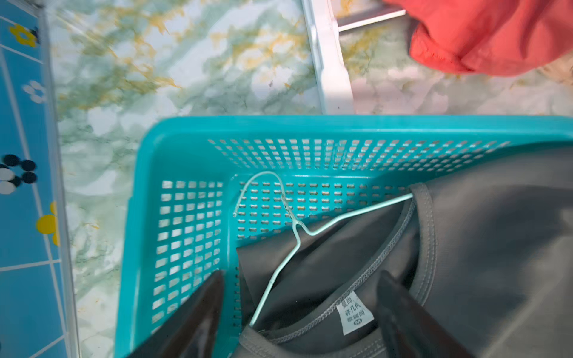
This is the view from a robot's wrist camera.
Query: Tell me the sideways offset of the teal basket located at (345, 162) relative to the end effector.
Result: 0.054 metres to the right, approximately.
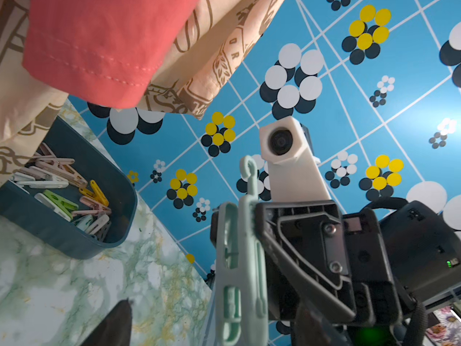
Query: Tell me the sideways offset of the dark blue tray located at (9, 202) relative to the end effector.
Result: 0.249 metres to the left, approximately.
